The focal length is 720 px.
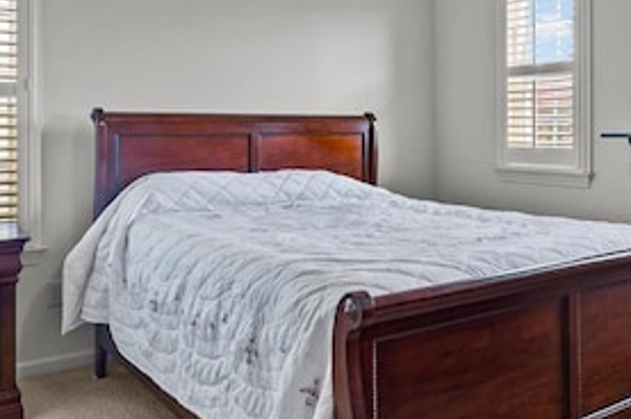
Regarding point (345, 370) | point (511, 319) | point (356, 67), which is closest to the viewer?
point (345, 370)

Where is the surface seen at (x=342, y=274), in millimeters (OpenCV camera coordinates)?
(83, 180, 2063)

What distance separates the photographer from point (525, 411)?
214cm

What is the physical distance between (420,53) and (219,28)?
156 cm

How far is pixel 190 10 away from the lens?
4.11 metres

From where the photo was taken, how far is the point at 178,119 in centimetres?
401

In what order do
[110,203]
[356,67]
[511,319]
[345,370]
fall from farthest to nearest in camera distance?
[356,67] > [110,203] > [511,319] > [345,370]

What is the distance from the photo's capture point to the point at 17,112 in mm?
3707

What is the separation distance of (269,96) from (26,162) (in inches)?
56.6

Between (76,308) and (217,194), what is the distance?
850 millimetres

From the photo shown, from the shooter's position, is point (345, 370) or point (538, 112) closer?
point (345, 370)

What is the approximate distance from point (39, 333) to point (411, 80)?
2837mm

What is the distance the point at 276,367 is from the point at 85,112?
236 cm

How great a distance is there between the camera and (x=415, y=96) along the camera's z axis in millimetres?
5047

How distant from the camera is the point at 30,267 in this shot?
3828 millimetres

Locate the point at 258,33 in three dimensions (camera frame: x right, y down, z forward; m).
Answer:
(-0.34, -1.09, 4.35)

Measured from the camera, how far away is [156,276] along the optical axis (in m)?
2.91

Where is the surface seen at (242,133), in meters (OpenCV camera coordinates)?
(-0.42, -0.45, 4.21)

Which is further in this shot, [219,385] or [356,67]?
[356,67]

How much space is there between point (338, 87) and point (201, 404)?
269cm

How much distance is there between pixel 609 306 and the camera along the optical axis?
7.71 feet

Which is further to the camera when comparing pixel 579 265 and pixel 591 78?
pixel 591 78

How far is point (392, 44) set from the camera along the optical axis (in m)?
4.90
